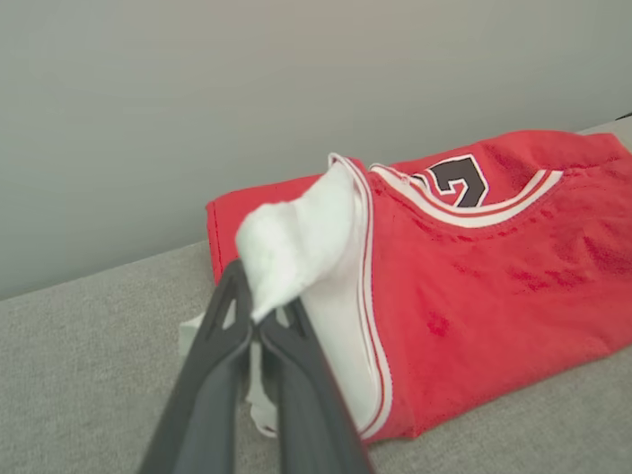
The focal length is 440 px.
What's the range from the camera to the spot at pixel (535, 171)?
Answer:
36.2 cm.
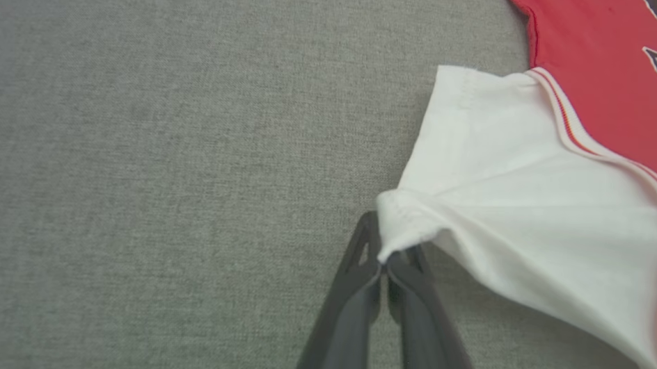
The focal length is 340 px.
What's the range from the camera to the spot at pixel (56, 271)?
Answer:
12.6 cm.
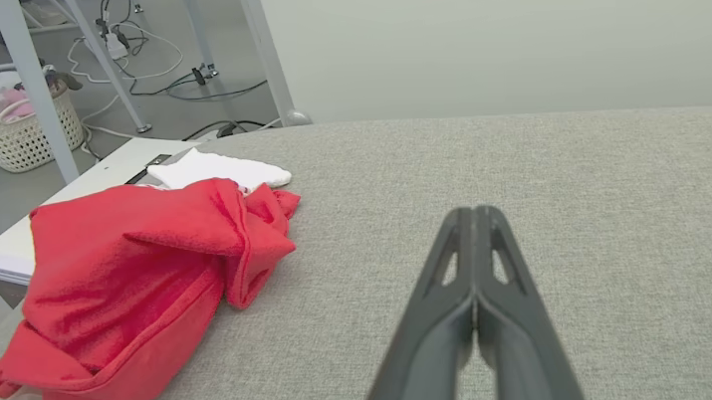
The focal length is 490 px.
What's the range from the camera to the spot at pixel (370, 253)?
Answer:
32.0 cm.
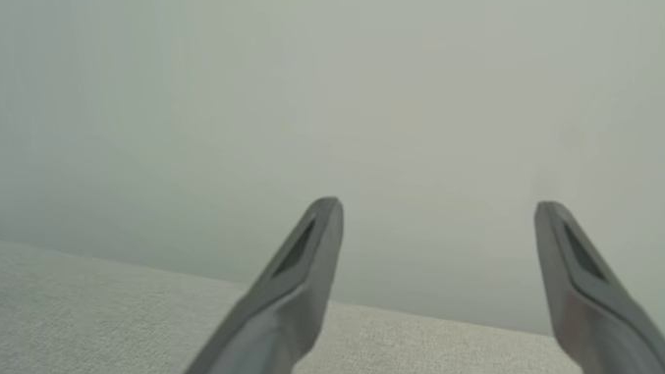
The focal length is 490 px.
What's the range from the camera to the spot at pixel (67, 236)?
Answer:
83.5 cm.
